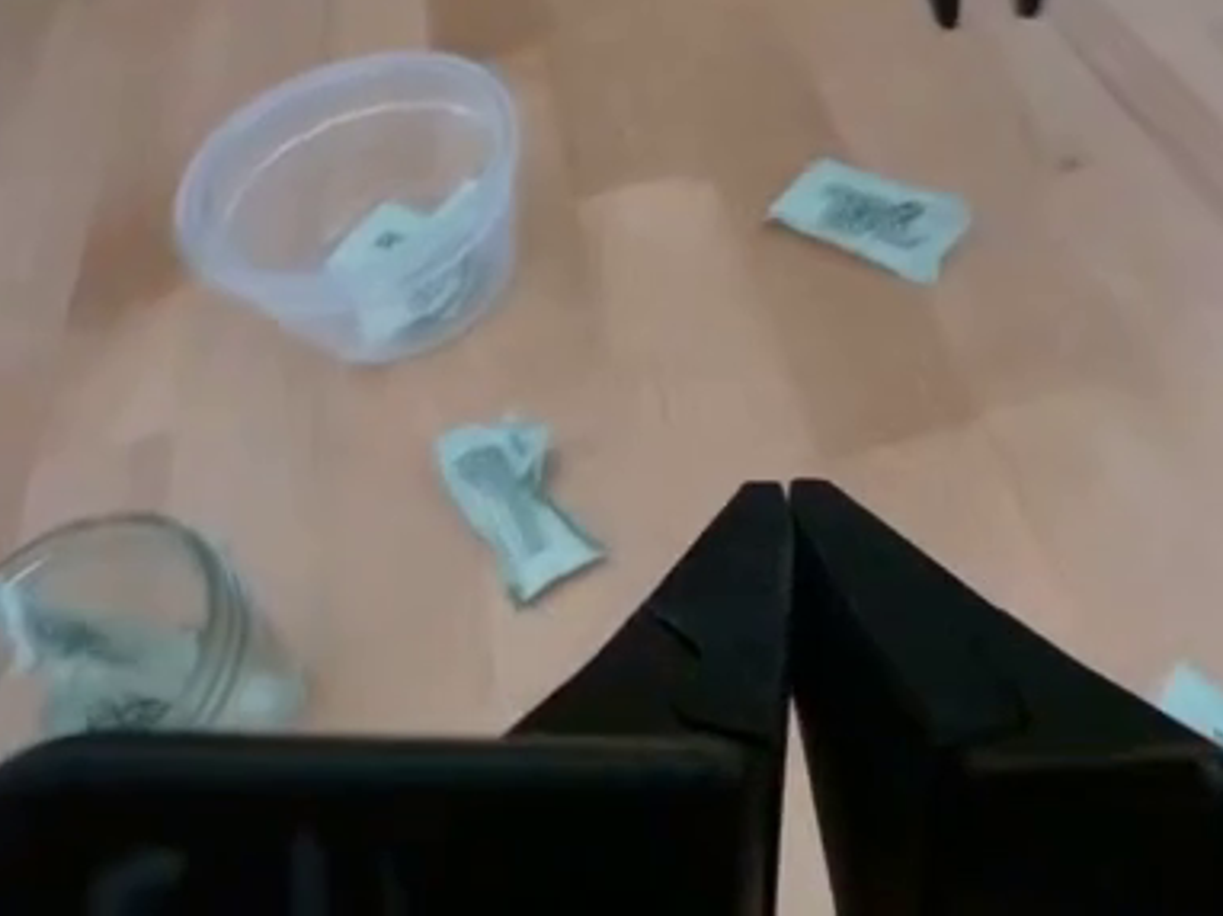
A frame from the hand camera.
> For someone standing behind the camera and facing the same way, is the light green Stevia packet near (x=888, y=222) to their right or left of the wider white plastic cup?
a: right
b: left
a: right
> With only a small cloth at hand, which would be harder to cover completely, the wider white plastic cup or the light green Stevia packet near (x=888, y=222)?
a: the wider white plastic cup
b: the light green Stevia packet
a: the wider white plastic cup
> Is this statement true or false: the wider white plastic cup is not to the left of the light green Stevia packet near (x=888, y=222)?
a: false
b: true
a: false
> If a slot were cut just big enough for the light green Stevia packet near (x=888, y=222) to pass through lying flat, could the wider white plastic cup also pass through it?
a: yes
b: no
b: no
